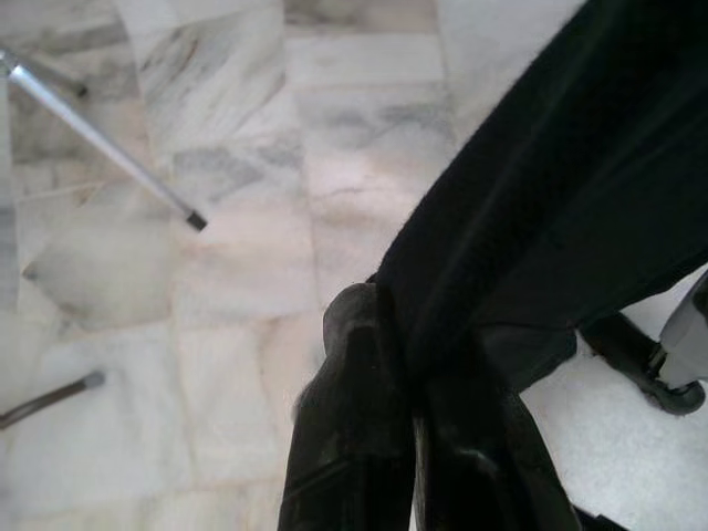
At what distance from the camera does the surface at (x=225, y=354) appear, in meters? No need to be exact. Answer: 0.79 meters
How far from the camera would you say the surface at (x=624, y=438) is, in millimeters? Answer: 653 millimeters
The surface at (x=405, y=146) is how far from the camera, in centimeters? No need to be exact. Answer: 83 centimeters
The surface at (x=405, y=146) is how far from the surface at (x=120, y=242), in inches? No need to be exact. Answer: 23 inches
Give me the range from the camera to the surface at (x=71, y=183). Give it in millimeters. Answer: 928 millimeters
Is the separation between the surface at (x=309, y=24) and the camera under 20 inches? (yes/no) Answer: No
